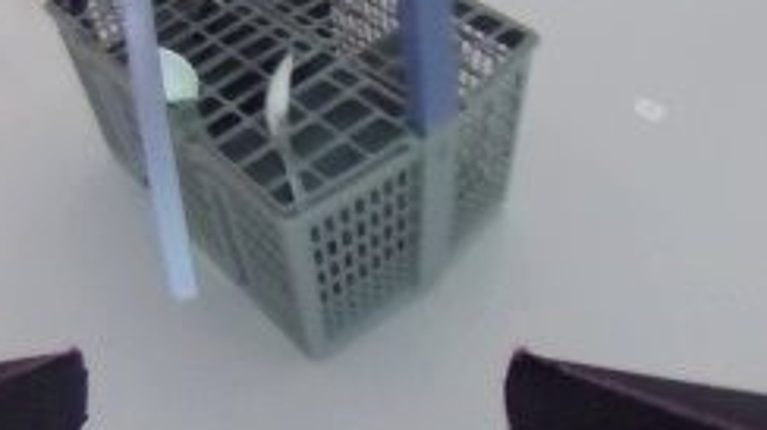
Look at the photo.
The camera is 312 mm above the table.
